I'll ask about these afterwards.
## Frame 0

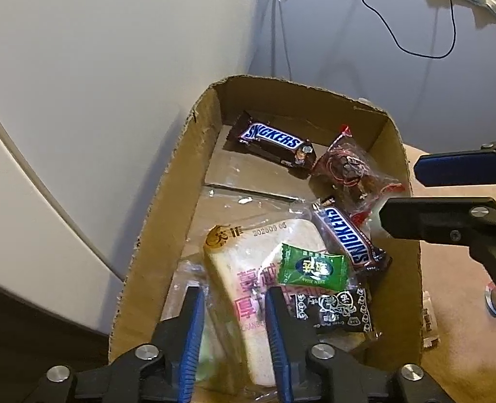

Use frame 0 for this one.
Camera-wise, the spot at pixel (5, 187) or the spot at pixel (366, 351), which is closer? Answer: Closer: the spot at pixel (5, 187)
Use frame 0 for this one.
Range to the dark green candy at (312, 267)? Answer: Looks like 17.2 centimeters.
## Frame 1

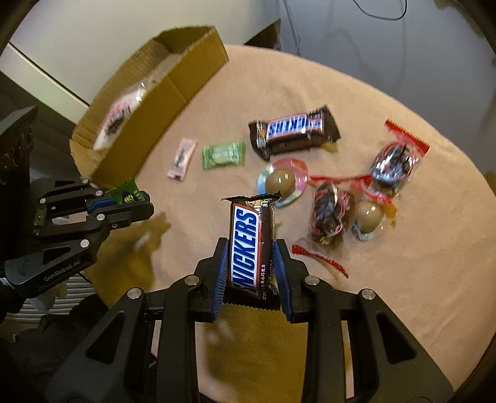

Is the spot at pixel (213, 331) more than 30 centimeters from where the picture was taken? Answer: no
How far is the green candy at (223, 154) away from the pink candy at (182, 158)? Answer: Looks like 4.9 centimeters.
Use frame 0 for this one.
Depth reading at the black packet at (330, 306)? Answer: Its depth is about 15.9 centimeters.
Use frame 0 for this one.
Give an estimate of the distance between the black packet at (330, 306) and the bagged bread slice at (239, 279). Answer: Approximately 5.6 centimeters.
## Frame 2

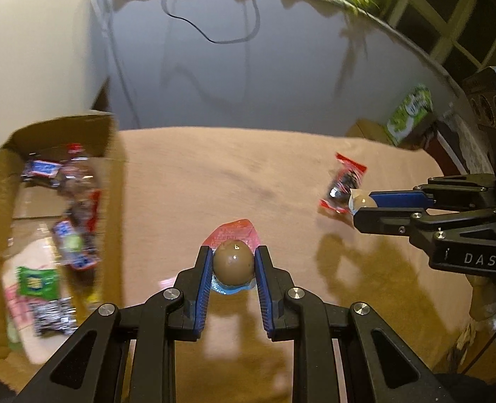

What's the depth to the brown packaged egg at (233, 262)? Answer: That's 11.3 centimeters.
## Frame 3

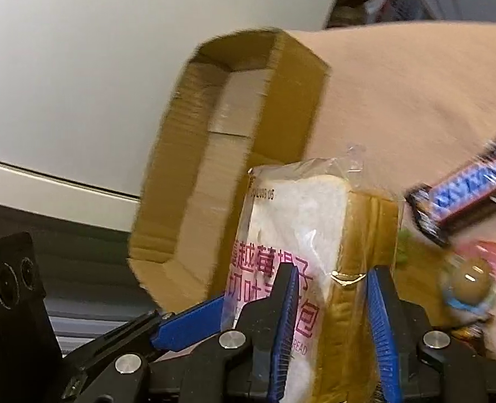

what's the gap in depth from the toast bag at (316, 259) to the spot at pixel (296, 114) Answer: It's 14.8 centimeters farther away.
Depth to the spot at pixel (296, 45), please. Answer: It's 24.5 centimeters away.
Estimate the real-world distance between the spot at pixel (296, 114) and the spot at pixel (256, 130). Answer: 4.2 centimeters or so.
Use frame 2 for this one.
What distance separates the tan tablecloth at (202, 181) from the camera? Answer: Looks like 22.1 centimeters.
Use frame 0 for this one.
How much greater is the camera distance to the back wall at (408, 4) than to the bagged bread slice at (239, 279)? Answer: 27.7 centimeters farther.
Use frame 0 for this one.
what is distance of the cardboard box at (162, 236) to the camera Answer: The cardboard box at (162, 236) sits about 18.1 centimeters away.
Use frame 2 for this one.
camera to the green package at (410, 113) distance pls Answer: Roughly 64.9 centimeters.
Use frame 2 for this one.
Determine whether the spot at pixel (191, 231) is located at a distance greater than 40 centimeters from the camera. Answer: no
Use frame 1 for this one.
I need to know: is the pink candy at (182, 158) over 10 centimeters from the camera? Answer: yes
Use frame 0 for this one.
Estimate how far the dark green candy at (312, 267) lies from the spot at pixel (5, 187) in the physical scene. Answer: It's about 16.0 centimeters.
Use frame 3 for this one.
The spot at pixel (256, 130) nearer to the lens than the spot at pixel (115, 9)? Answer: yes
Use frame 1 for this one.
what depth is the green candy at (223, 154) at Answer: The depth is 17.9 centimeters.
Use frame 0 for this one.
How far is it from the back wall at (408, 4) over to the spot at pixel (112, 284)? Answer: That's roughly 68.7 centimeters.
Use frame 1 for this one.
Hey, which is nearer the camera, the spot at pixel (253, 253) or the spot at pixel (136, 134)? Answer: the spot at pixel (253, 253)
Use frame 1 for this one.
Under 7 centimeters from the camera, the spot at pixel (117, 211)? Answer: no
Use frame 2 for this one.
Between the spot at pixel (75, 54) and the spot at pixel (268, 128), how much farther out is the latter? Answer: It's 54.8 centimeters farther away.
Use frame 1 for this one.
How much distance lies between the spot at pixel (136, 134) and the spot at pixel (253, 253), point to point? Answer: roughly 17.3 centimeters
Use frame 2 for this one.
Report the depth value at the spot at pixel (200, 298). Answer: I'd say 7.8 centimeters.
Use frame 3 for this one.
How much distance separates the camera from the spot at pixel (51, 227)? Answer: It's 34.4 centimeters away.
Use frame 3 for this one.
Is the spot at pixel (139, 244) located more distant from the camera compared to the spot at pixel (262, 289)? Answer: yes
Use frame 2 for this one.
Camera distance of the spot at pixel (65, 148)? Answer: Depth: 17.5 centimeters.
